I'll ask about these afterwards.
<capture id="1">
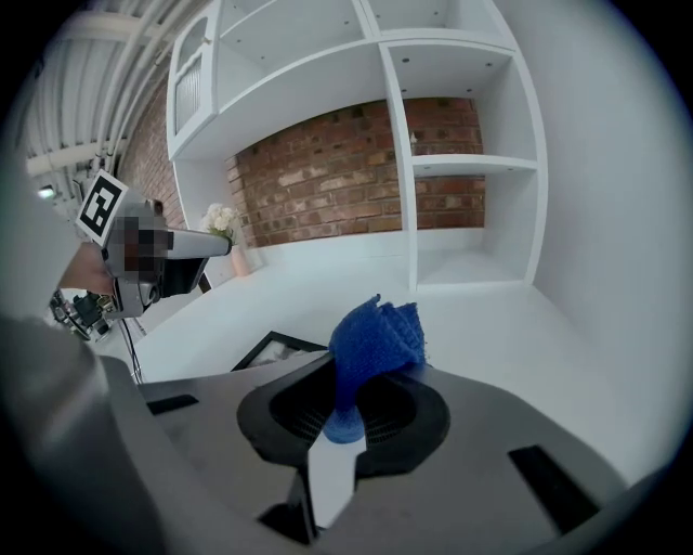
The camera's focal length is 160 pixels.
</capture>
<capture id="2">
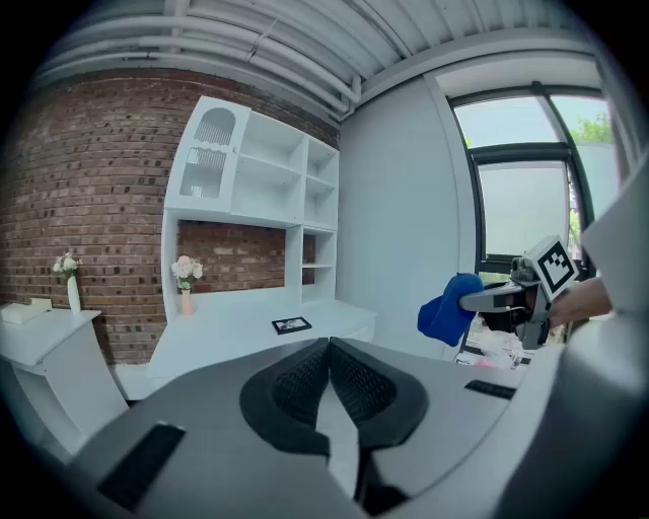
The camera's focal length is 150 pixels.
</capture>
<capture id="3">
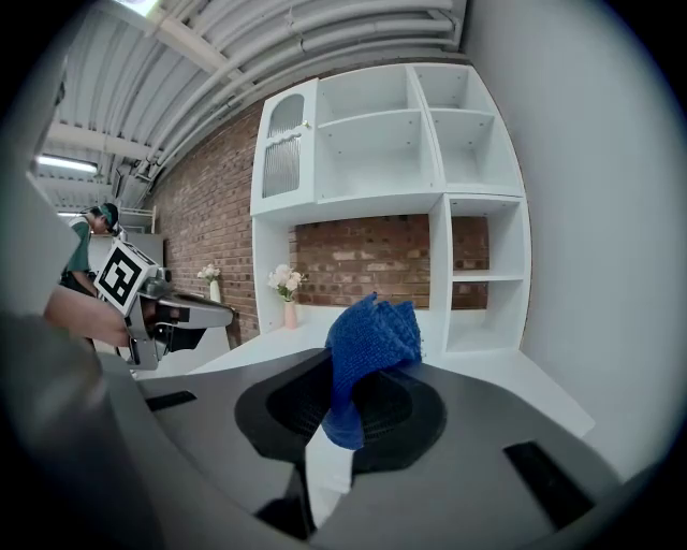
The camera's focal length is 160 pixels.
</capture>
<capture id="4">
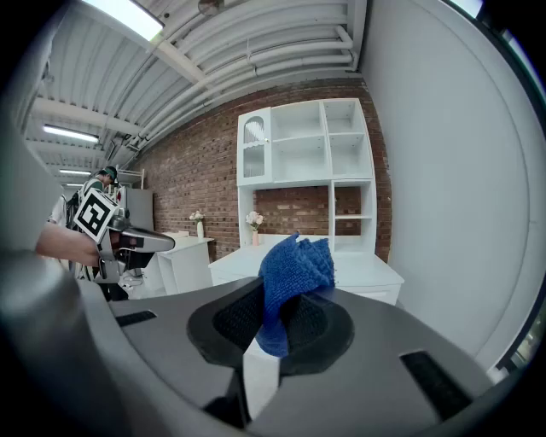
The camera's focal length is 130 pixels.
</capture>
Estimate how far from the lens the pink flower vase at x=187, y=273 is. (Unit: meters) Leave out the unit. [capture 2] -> 0.552
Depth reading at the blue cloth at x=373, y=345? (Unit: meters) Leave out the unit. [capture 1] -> 0.075
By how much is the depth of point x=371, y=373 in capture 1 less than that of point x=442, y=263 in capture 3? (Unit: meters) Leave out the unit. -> 0.406
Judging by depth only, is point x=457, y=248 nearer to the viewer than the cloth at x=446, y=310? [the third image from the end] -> nope
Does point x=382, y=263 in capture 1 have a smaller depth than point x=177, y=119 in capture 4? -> yep
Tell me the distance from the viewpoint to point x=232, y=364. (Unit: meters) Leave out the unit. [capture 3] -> 0.414
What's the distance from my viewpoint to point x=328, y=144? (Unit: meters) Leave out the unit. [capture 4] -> 0.787
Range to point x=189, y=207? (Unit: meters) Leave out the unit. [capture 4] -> 1.633
